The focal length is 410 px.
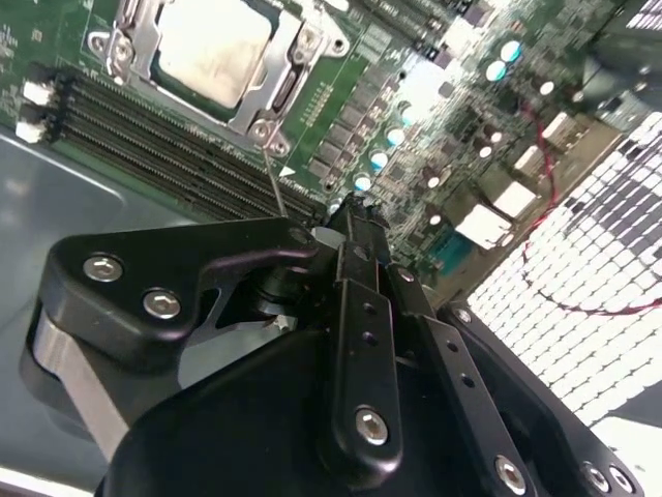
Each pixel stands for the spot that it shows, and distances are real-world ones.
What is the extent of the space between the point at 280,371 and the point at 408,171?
0.162m

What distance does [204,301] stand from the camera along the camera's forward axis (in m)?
0.093

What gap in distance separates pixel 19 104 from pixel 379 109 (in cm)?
17.7

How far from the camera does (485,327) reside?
115 mm

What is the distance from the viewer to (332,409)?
63mm

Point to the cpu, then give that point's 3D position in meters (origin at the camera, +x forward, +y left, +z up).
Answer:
[212,47], at (0.178, 0.051, 0.087)

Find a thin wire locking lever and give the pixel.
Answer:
(279, 197)

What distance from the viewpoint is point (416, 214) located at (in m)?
0.227

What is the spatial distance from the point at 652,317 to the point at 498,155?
0.352ft

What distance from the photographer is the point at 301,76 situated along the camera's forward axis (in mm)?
187

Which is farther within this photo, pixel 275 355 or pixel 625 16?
pixel 625 16

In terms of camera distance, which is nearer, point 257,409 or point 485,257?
point 257,409

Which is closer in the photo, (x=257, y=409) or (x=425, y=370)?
(x=257, y=409)

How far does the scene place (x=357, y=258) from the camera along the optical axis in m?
0.118

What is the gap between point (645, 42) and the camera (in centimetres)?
15.4

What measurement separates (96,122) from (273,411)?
193 millimetres

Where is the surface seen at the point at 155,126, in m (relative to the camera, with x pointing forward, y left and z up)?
(0.203, 0.086, 0.059)

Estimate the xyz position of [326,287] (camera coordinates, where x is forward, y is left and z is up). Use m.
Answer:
(0.114, 0.001, -0.011)

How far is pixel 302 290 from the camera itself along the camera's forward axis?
112 millimetres
